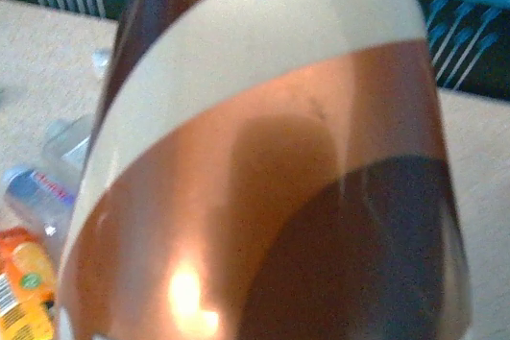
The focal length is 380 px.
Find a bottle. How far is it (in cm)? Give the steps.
Pixel: (40, 201)
Endpoints: (26, 221), (67, 189)
Size in pixels = √((67 − 26)² + (221 − 189)²) = 52 px
Actual size ≈ 5.3 cm
Distance from the camera = focal length × actual size / size in pixels = 380 × 5.3 / 52 = 38.7 cm
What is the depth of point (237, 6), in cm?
6.2
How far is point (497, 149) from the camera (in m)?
0.545
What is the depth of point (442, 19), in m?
0.537
